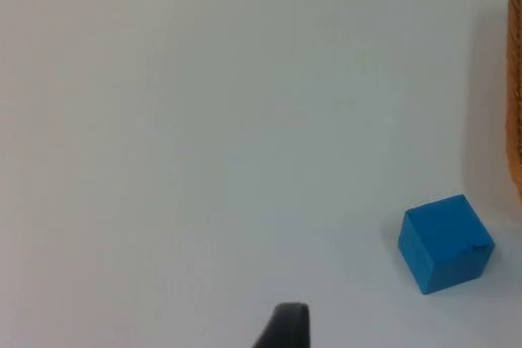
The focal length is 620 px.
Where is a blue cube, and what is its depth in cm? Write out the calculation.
Pixel: (447, 244)
Opposite edges: (402, 257), (486, 229)
Span in pixels = sqrt((486 - 402)^2 + (257 - 229)^2) = 89 px
Real span: about 6.9 cm
Distance = focal length * real span / span in pixels = 620 * 6.9 / 89 = 48.1 cm
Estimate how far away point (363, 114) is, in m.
0.59
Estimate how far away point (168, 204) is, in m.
0.51
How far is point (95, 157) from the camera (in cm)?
53.8
